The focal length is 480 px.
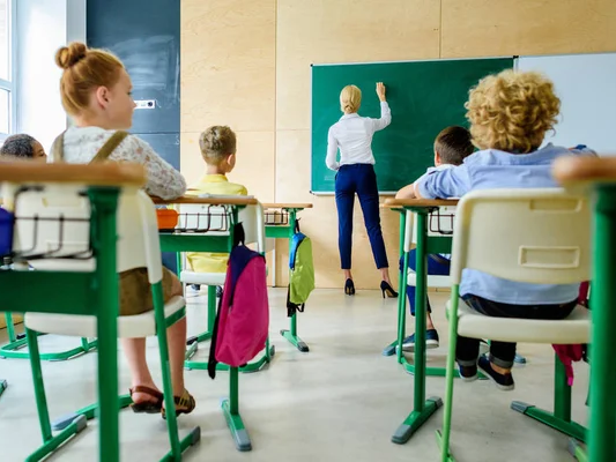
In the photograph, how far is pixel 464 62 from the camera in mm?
3967

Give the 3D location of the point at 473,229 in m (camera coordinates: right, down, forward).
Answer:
(0.38, 0.00, 1.10)

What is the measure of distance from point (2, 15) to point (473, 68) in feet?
13.0

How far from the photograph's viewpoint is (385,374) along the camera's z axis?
6.71ft

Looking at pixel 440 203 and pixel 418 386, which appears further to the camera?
pixel 418 386

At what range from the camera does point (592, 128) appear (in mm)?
3822

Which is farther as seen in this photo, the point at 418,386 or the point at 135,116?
the point at 135,116

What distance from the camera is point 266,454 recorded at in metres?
1.35

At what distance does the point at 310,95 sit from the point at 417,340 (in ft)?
10.1

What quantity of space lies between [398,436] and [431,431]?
0.45ft

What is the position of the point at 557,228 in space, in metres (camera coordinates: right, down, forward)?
(0.54, -0.01, 1.04)

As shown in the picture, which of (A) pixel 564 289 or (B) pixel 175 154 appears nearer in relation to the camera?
(A) pixel 564 289

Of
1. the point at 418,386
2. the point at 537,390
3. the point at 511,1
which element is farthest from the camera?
the point at 511,1

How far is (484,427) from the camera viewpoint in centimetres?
153

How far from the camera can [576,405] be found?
1.72 meters

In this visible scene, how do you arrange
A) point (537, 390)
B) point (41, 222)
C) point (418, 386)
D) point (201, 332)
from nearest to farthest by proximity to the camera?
point (41, 222) → point (418, 386) → point (537, 390) → point (201, 332)

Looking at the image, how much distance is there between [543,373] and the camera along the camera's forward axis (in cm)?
207

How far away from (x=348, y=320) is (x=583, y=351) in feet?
5.74

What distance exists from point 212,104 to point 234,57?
46 centimetres

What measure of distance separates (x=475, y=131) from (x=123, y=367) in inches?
67.6

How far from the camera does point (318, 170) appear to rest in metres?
4.22

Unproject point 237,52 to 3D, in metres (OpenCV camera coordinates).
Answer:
(-0.63, -1.59, 4.30)

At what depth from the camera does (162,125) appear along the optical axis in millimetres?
4406
